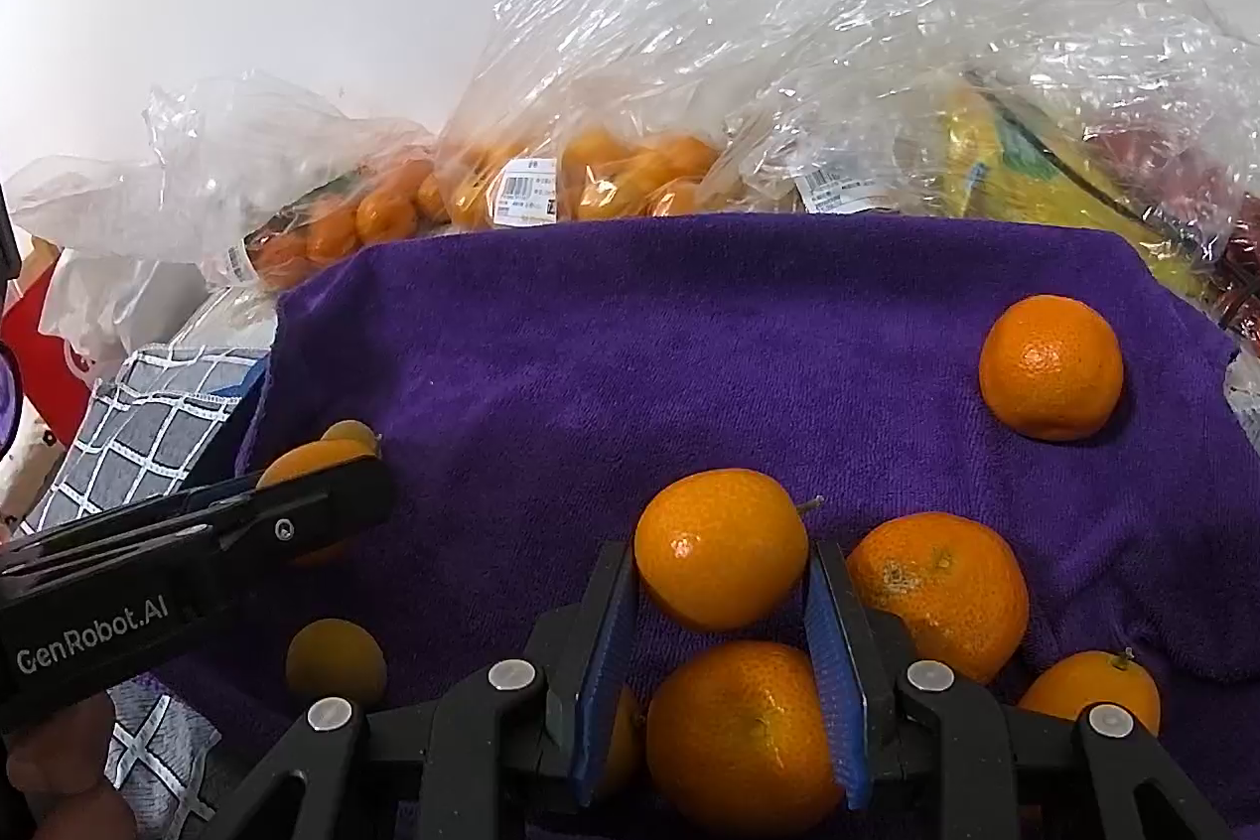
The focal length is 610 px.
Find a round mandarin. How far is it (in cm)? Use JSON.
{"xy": [722, 547], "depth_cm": 10.5}
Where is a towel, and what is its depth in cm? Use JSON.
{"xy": [710, 364], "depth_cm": 20.8}
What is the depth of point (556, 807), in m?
0.07
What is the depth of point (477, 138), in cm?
30.3
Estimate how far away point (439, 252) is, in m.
0.24
